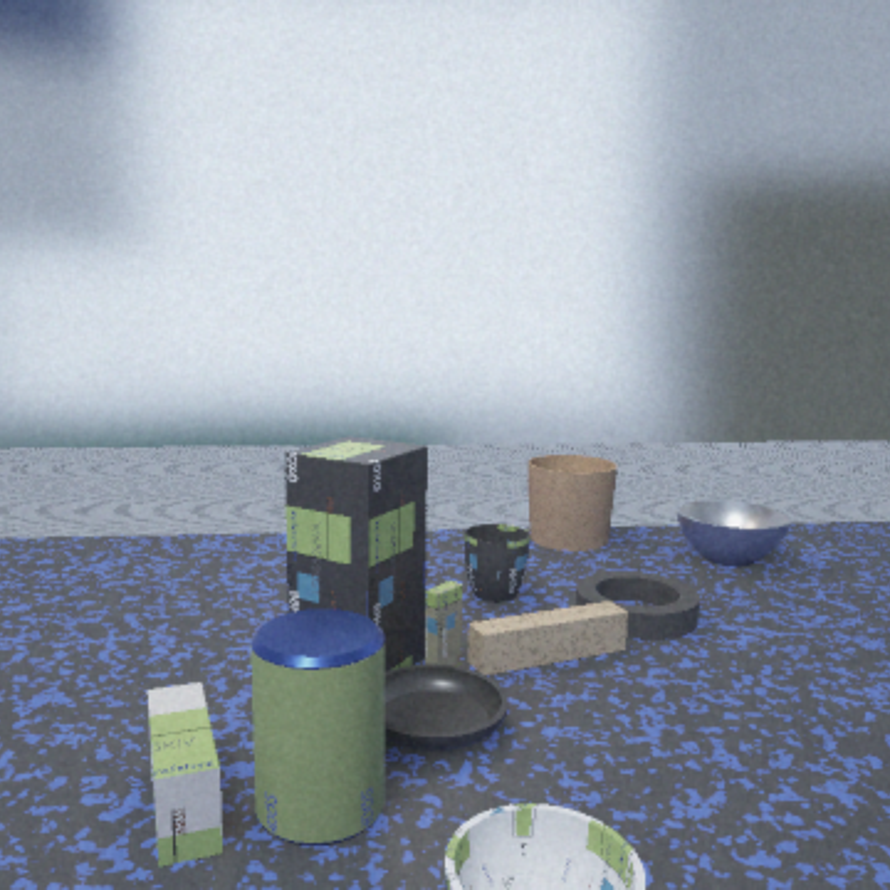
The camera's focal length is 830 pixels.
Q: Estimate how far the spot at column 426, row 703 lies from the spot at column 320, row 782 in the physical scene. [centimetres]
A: 16.8
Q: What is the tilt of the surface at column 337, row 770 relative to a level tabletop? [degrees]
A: 90
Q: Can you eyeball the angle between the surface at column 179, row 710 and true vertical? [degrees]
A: 90
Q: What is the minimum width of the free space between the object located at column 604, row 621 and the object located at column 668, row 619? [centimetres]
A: 1.0
